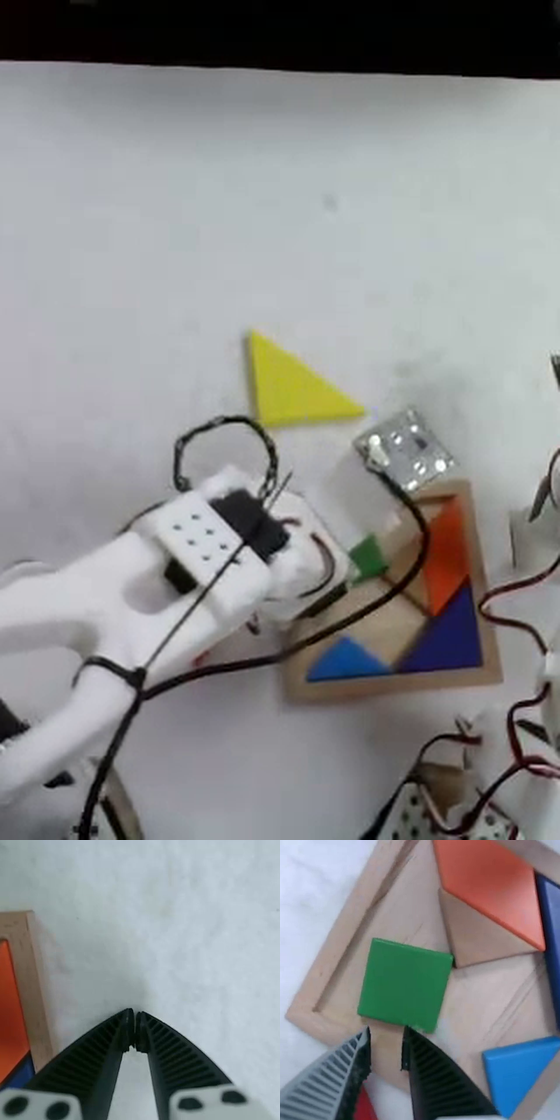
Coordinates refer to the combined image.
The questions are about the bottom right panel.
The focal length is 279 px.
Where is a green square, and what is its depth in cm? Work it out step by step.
Location: (406, 982)
Endpoints: (364, 976), (443, 994)
Size in pixels = sqrt((443 - 364)**2 + (994 - 976)**2) = 81 px
Physical size ~ 3.6 cm
Distance = focal length * physical size / size in pixels = 279 * 3.6 / 81 = 12.4 cm
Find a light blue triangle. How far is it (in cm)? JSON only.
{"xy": [517, 1068], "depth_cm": 12.4}
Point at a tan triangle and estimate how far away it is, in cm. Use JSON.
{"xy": [477, 936], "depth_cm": 11.8}
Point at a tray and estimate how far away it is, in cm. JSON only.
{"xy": [334, 942], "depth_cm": 12.5}
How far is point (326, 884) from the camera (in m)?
0.13
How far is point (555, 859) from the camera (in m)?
0.11
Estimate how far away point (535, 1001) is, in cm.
12.6
